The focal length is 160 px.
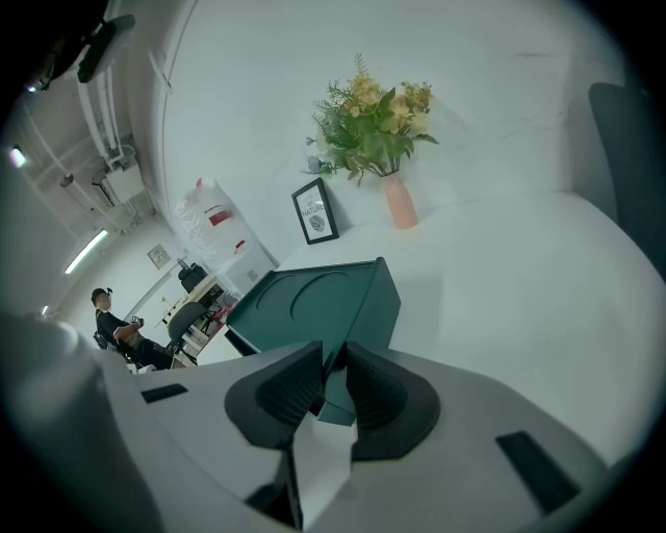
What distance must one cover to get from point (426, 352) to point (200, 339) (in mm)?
3183

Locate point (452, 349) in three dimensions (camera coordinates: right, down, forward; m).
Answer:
(0.117, 0.084, 0.124)

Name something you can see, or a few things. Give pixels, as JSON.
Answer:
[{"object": "seated person", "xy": [114, 328]}]

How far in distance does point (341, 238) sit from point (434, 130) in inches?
14.91

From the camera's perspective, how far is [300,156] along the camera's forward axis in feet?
1.467

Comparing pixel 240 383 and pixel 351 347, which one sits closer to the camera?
pixel 240 383

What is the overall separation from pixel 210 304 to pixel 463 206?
3812 millimetres

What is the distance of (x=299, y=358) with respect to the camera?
78mm

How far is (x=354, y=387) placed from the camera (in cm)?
8.8

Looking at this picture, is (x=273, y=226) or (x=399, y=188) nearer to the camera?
(x=399, y=188)

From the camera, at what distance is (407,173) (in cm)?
34.3

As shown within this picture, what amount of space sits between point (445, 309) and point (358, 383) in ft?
0.462

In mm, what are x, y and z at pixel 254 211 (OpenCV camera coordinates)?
(-419, -279, 760)

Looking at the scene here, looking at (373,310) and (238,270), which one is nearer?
(373,310)

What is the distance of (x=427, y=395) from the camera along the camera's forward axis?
0.149 feet

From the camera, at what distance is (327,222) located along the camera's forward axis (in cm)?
51.4

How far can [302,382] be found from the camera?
0.077 metres

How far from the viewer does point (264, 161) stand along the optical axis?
0.518m
